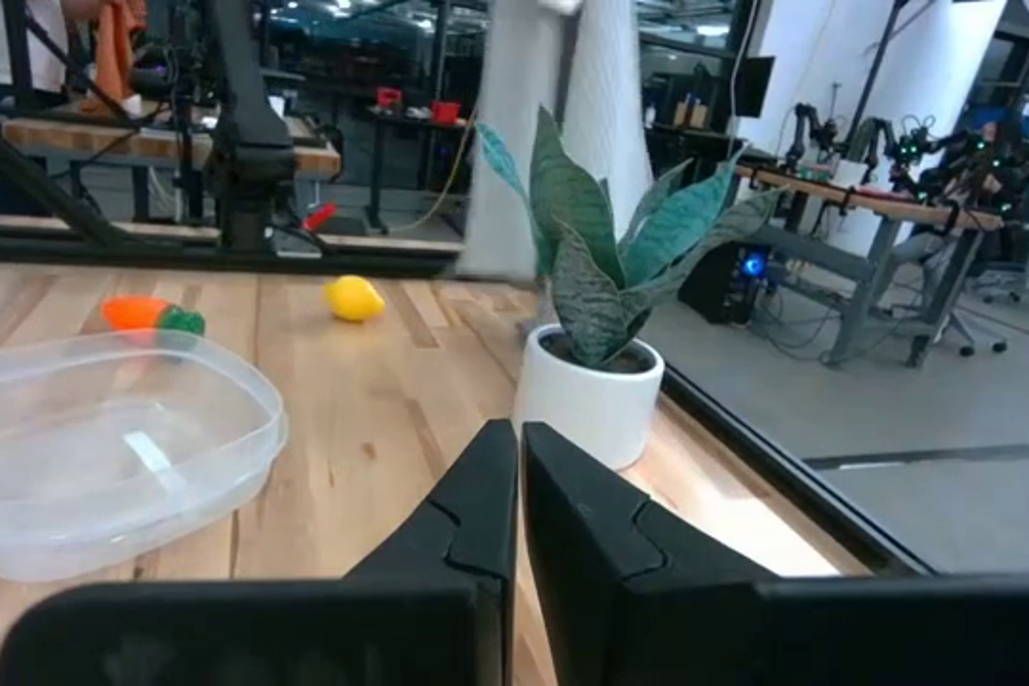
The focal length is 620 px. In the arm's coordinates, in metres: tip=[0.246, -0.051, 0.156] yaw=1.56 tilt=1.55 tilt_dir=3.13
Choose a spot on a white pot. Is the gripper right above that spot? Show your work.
White pot: pixel (593, 403)
Where the gripper would land: below the picture
Offset right in the picture ≈ 0.086 m
Offset up in the picture ≈ 0.275 m
Picture right, in the arm's axes = (cos(yaw), sin(yaw)) = (cos(1.56), sin(1.56)) = (0.011, 1.000)
Picture up, in the arm's axes = (-sin(yaw), cos(yaw)) = (-1.000, 0.011)
Move = offset right · picture right + offset up · picture up = 0.086 · (0.011, 1.000) + 0.275 · (-1.000, 0.011) = (-0.274, 0.089) m
Goal = tip + move = (0.246, -0.051) + (-0.274, 0.089) = (-0.028, 0.038) m
Length of the move = √((-0.274)² + 0.089²) = 0.288 m
Lined up (within 0.02 m)? 0.288 ≥ 0.02, so no
